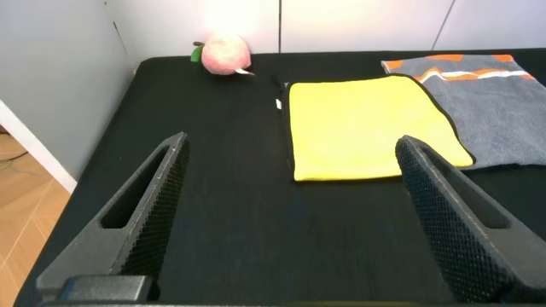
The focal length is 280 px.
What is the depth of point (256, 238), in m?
0.374
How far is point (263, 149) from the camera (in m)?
0.487
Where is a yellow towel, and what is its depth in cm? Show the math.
Pixel: (351, 115)
Edge pixels: (291, 133), (449, 122)
Size in the image = √((449 - 291)² + (133 - 122)²) = 158 px
Real size ≈ 28.7 cm
Depth = focal length · real size / size in the image = 280 · 28.7 / 158 = 50.9 cm
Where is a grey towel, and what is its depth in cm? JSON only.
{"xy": [490, 95], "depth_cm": 56.9}
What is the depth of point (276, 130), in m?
0.522
